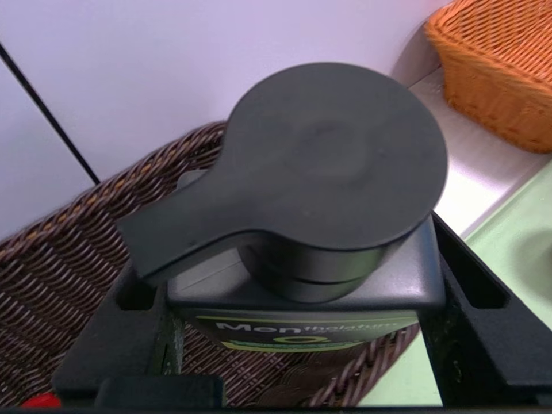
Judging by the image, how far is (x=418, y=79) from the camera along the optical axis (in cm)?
44.5

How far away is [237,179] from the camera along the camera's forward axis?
62mm

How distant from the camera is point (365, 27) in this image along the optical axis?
1.063 feet

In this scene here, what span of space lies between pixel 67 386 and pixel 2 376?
0.878 feet

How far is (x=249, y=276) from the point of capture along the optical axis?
84 mm

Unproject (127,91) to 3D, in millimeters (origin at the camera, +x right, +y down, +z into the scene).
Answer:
(-88, -68, 217)

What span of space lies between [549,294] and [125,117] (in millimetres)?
337

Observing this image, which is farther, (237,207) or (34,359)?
(34,359)

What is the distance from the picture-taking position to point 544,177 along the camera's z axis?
354 millimetres

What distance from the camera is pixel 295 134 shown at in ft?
0.217

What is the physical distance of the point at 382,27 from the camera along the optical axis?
1.116 feet

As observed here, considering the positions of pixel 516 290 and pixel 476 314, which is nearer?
pixel 476 314

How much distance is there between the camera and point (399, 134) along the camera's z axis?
6.7 cm

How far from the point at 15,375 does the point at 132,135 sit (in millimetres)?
201

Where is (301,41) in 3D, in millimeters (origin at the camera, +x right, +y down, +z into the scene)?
(19, -126, 283)

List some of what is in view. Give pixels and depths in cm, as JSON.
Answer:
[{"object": "black pump bottle", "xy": [332, 155], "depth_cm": 6.4}]

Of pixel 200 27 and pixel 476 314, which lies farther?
pixel 200 27

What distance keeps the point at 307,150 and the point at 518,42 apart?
0.531 meters
